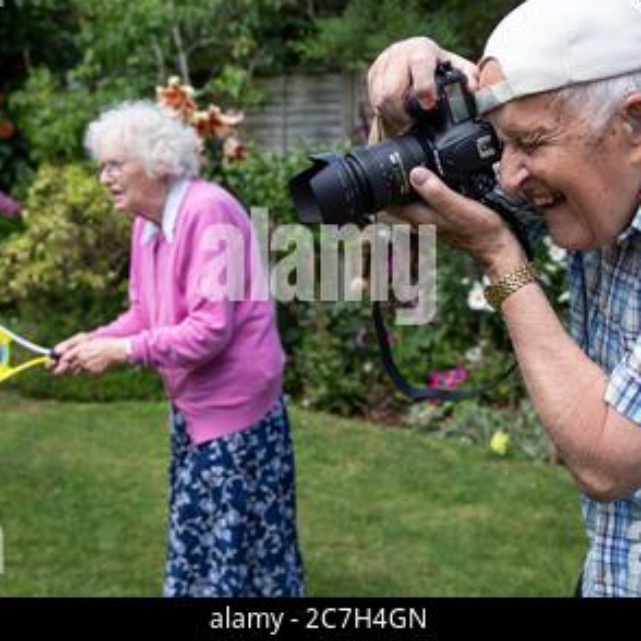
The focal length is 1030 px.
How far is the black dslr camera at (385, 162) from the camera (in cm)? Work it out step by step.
Endpoints: (300, 221), (473, 97)
Physical span: about 32.8 cm
Apparent span = sqrt((473 - 300)^2 + (221 - 97)^2) = 213 px
Distance from the camera = focal length * physical span / apparent span = 1030 * 32.8 / 213 = 158.6 cm
